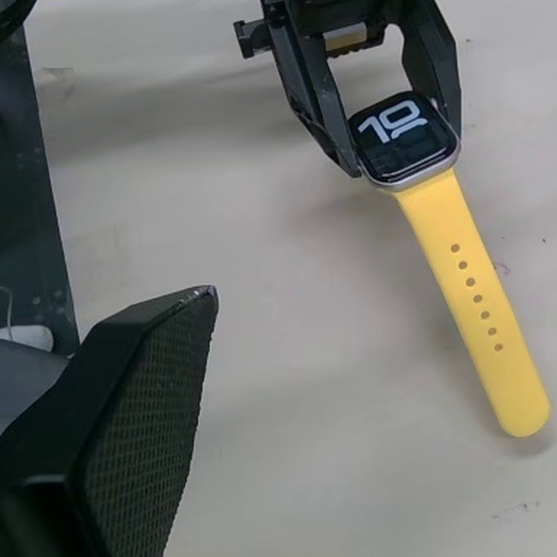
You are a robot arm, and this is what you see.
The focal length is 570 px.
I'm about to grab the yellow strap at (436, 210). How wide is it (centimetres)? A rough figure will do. That'd be about 2 cm.
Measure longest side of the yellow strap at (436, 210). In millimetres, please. I'd say 100 mm.
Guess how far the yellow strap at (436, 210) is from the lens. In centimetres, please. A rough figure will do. Somewhere near 20 cm.
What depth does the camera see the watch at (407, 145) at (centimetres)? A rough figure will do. Maybe 20 cm.
